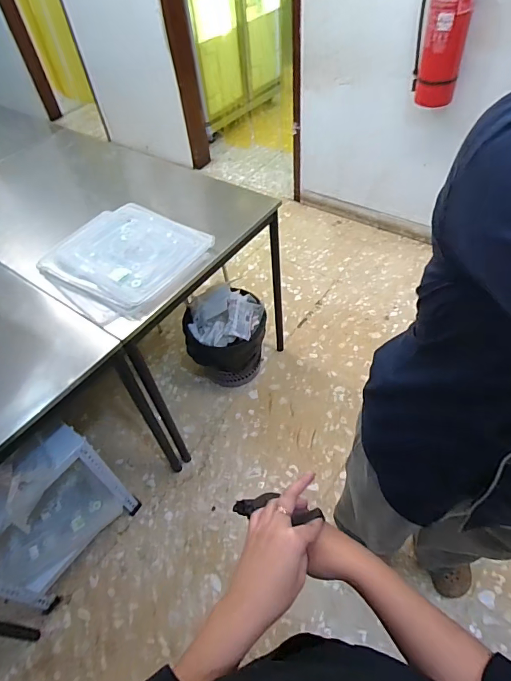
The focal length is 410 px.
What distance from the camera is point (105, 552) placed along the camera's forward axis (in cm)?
132.2

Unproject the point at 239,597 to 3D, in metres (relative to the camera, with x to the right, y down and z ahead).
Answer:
(-0.015, 0.243, 0.388)

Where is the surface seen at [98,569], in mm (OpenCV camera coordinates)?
(-494, 723, 1295)

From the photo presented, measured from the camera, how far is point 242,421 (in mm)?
1632

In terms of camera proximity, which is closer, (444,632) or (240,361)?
(444,632)

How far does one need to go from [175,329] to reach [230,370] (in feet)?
1.342

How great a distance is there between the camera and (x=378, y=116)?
6.823 ft

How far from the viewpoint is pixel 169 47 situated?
2.400 meters

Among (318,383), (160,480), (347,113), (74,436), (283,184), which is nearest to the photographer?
(74,436)

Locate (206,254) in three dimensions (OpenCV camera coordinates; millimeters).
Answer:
(-136, -236, 1129)

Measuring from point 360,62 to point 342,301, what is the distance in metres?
1.116

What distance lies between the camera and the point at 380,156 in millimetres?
2222

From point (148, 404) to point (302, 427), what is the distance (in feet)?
2.146

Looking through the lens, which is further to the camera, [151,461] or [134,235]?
[151,461]

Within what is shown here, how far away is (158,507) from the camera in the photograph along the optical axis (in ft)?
4.694

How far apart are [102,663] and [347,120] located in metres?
2.457

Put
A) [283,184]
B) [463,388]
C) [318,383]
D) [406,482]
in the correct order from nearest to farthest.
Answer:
1. [463,388]
2. [406,482]
3. [318,383]
4. [283,184]

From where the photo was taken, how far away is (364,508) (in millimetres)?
879

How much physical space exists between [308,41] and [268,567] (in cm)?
222.6

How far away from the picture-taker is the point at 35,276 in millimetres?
1329

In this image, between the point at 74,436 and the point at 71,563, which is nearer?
the point at 74,436

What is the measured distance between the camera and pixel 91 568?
1.289 metres

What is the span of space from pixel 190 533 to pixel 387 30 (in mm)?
2165
